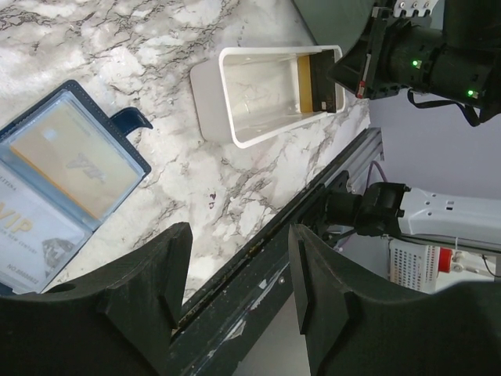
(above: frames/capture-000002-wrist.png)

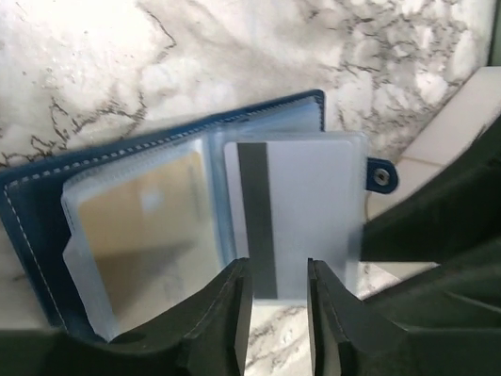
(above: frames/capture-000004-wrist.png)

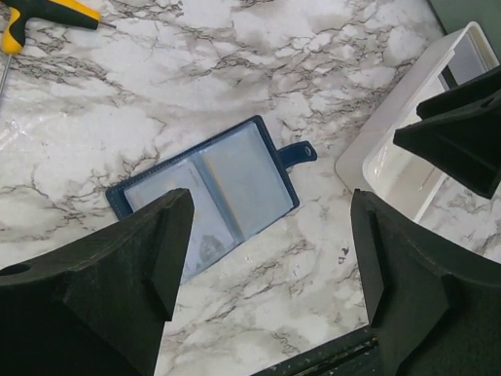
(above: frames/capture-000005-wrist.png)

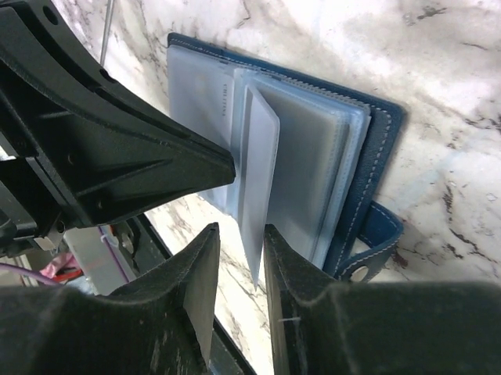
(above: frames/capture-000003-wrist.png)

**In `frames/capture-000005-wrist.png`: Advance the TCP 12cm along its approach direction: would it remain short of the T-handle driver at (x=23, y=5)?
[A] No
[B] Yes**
B

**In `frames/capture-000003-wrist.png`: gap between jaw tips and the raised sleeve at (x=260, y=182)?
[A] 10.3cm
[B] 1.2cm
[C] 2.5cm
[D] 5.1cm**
C

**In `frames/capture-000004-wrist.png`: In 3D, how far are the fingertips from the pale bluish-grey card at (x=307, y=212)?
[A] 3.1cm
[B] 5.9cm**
A

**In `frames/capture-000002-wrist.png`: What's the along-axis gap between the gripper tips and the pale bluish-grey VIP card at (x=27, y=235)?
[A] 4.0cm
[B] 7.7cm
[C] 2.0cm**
A

